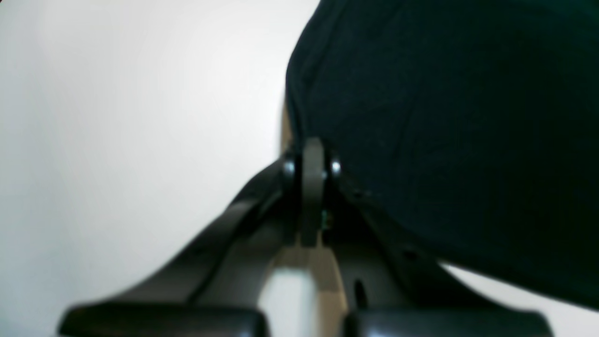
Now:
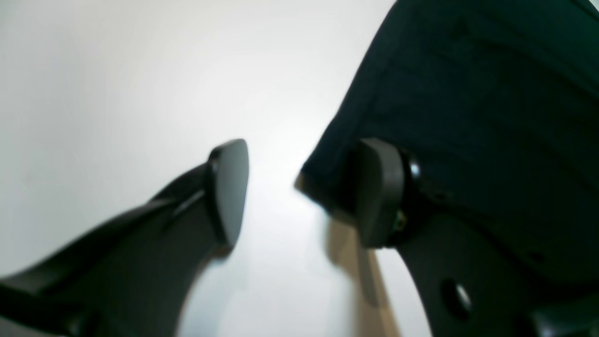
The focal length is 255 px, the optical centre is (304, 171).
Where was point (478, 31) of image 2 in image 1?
out of view
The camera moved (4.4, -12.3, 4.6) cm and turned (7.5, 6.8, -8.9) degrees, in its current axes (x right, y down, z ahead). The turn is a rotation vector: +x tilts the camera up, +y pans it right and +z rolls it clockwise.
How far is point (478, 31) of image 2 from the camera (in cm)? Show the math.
Match in image 1: out of view, so can't triangulate
Depth by eye ≈ 16.0 cm
